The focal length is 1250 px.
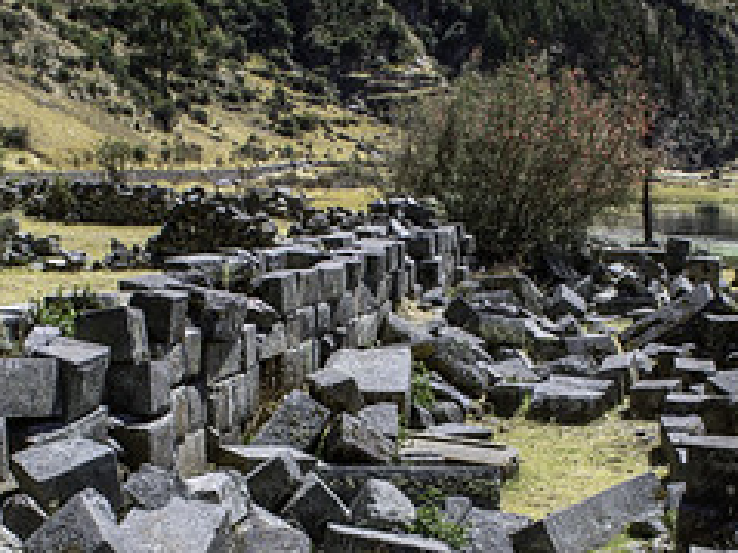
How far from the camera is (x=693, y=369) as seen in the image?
13.9 meters

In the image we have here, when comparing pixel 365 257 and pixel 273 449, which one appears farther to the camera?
pixel 365 257

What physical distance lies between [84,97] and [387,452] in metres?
49.4

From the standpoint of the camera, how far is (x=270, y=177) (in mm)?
37405

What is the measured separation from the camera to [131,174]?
111 ft

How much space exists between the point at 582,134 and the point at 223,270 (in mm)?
11774

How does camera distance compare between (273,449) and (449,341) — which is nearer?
(273,449)

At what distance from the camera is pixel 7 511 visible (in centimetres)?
658

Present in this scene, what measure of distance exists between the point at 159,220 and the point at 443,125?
21.9ft

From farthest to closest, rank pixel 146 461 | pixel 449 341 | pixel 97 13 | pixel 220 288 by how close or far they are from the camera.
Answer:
pixel 97 13, pixel 449 341, pixel 220 288, pixel 146 461

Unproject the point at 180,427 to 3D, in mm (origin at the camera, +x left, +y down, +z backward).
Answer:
(1371, 1109, -9090)

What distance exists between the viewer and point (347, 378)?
10.7m

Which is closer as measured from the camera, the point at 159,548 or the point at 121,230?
the point at 159,548

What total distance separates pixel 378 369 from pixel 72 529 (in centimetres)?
641

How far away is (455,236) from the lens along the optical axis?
19872mm

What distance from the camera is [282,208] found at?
23.4 meters

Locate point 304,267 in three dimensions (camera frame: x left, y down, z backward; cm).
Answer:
(66, -8, -1301)

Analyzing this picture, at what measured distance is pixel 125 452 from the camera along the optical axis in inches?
322

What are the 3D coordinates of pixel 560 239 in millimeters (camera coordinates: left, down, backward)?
(-3481, -648, -22761)

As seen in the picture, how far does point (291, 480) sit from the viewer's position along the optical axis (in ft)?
28.7

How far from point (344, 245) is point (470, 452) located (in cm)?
509

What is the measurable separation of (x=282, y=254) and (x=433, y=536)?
17.0 feet

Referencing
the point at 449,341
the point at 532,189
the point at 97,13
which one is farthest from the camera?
the point at 97,13
